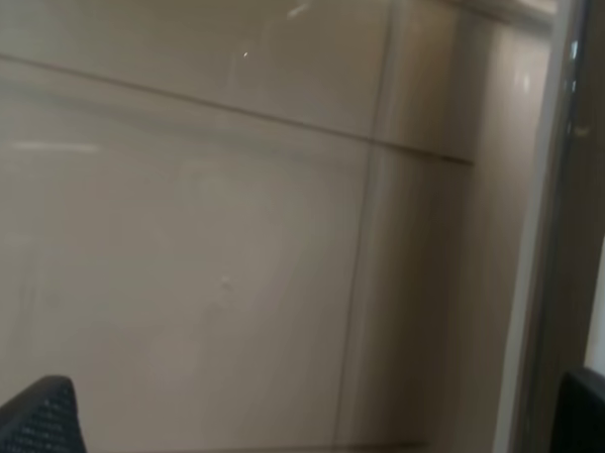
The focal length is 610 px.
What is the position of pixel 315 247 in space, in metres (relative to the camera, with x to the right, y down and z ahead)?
(0.006, 0.009, 0.273)

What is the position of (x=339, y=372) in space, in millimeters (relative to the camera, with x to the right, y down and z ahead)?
(17, 68, 287)

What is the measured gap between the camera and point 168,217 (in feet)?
0.791

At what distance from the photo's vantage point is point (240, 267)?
0.258 meters

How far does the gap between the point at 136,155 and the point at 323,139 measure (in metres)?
0.080

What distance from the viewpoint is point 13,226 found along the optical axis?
217 mm

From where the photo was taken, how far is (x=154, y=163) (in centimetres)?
23.6

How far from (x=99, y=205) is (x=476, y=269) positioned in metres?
0.186

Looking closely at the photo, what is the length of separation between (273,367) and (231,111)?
112 millimetres

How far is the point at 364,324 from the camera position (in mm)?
290

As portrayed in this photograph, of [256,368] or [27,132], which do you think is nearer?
[27,132]

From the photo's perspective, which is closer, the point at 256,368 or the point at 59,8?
the point at 59,8

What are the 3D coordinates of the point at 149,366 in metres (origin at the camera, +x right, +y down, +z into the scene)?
(-0.061, 0.056, 0.246)

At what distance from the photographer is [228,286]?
0.841 ft

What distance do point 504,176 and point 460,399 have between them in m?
0.117

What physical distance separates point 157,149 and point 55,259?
2.15 inches

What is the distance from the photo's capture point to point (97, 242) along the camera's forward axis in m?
0.230

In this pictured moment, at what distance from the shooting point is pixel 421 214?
296 mm

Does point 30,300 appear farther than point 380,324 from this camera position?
No

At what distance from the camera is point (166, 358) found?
0.815 feet
